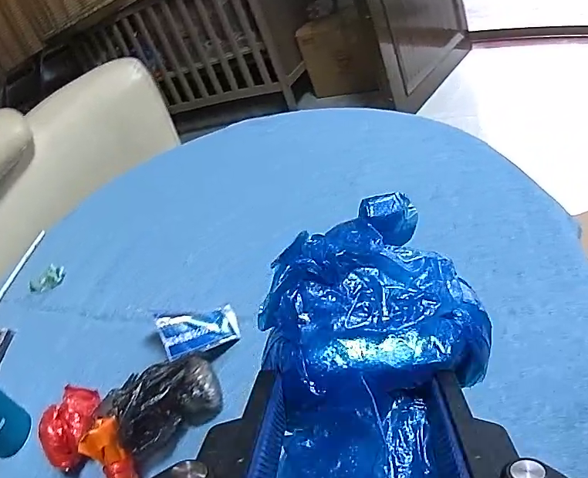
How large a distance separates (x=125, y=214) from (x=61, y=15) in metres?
3.232

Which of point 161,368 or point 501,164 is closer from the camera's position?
point 161,368

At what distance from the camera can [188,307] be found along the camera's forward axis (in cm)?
48.4

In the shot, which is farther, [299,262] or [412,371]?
[299,262]

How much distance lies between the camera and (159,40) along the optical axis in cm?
220.6

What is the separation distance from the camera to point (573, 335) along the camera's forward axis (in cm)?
29.9

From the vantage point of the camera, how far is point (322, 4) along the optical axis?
2256 mm

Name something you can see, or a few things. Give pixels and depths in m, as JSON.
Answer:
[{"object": "crumpled blue plastic bag", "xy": [372, 343], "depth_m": 0.108}, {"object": "blue-covered tabletop", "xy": [214, 196], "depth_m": 0.649}, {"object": "wrapper", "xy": [198, 331], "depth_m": 0.407}]

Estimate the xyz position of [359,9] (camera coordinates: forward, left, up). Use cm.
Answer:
(157.1, -21.6, 83.6)

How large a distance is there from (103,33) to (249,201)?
2237mm

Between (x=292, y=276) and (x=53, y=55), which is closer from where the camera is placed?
(x=292, y=276)

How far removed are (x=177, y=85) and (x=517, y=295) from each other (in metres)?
2.351

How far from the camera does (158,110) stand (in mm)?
1097

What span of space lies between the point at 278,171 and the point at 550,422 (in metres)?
0.475

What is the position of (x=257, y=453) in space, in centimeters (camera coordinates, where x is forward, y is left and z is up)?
(8.3, 0.8, -4.0)

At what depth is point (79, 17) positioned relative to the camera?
222.6 centimetres

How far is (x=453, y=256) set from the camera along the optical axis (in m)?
0.406

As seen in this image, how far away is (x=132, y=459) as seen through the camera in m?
0.322
